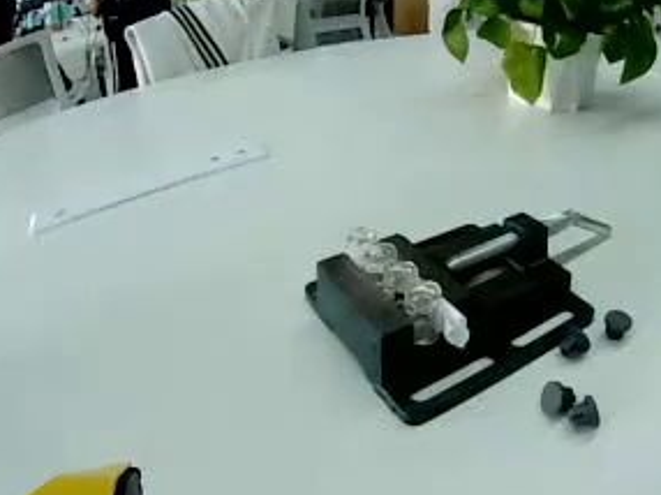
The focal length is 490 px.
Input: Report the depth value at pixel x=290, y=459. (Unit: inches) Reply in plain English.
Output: Measured from the camera, pixel x=290, y=459 is 9 in away.
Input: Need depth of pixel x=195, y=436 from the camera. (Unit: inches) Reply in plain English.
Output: The estimated depth of pixel x=195, y=436 from the camera is 10 in.
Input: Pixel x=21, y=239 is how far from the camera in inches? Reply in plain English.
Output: The distance from the camera to pixel x=21, y=239 is 19 in.
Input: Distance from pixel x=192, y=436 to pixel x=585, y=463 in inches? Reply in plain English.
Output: Measured point to point, pixel x=585, y=463 and pixel x=192, y=436 are 8 in apart.
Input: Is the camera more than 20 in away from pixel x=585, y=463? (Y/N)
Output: N
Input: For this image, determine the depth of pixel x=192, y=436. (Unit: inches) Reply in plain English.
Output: The z-distance from the camera to pixel x=192, y=436 is 10 in.
